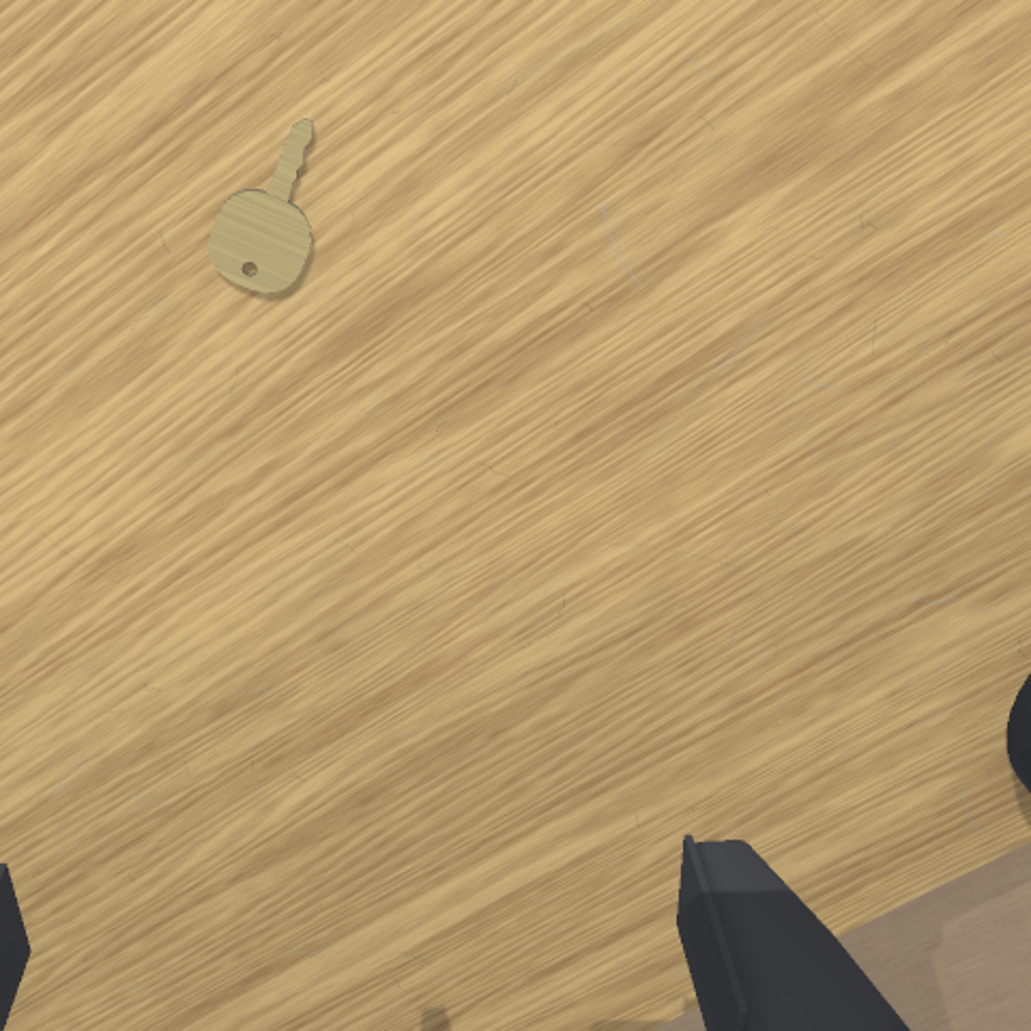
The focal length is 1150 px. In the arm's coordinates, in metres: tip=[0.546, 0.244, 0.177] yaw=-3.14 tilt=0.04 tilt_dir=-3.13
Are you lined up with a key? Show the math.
Key: pixel (265, 226)
Spot straight below the gripper: (341, 325)
Gap right in the image ~ -0.018 m
Gap up in the image ~ 0.028 m
Image right, in the arm's axes = (cos(yaw), sin(yaw)) = (cos(-3.14), sin(-3.14)) = (-1.000, -0.002)
Image up, in the arm's axes = (-sin(yaw), cos(yaw)) = (0.002, -1.000)
Move = gap right * image right + gap up * image up = -0.018 * (-1.000, -0.002) + 0.028 * (0.002, -1.000) = (0.018, -0.028) m
Target = tip + move = (0.546, 0.244) + (0.018, -0.028) = (0.564, 0.216) m
Distance to move = sqrt(0.018**2 + (-0.028)**2) = 0.033 m
Lined up (within 0.02 m)? 0.033 >= 0.02, so no
